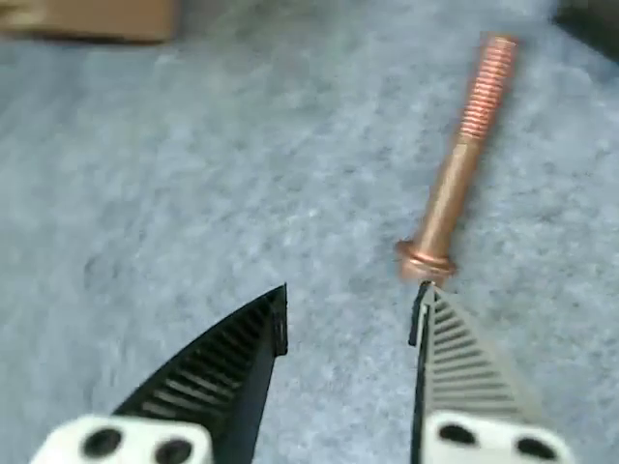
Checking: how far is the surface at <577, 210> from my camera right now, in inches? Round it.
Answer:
5
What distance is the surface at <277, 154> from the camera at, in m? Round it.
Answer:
0.14
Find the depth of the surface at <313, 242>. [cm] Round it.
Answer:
15
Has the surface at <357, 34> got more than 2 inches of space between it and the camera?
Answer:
Yes.
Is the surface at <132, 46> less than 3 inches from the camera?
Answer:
No.
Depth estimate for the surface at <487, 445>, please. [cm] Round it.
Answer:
7
